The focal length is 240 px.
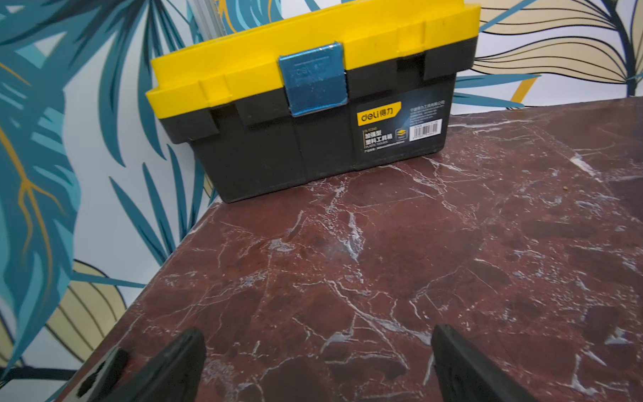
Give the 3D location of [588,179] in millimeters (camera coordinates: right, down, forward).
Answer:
(280, -21, 254)

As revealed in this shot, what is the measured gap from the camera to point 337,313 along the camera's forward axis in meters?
0.198

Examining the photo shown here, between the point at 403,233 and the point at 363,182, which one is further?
the point at 363,182

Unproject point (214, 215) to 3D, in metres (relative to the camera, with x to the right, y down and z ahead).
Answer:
(-0.152, 0.019, 0.335)

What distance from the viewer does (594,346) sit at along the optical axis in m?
0.152

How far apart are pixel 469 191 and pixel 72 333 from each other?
459 mm

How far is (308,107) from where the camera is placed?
10.45 inches

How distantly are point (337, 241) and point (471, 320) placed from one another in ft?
0.423

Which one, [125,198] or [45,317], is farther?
[125,198]

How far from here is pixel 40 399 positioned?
0.227m

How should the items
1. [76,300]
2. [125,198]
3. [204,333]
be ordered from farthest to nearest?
[125,198] > [76,300] > [204,333]

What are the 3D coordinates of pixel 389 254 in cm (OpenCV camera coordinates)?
(6.5, 4.8, 23.1)

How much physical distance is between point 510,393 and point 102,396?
0.854 ft

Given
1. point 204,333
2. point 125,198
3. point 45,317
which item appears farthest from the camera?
point 125,198

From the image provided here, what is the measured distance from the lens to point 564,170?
10.62 inches

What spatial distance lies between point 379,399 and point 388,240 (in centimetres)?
12.6

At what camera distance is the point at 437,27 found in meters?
0.238

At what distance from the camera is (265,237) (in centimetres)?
28.2

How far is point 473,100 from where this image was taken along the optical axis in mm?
427

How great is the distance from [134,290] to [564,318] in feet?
1.451

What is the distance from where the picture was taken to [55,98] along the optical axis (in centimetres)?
23.4

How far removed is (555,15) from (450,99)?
227 millimetres

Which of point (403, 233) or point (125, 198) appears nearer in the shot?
point (403, 233)
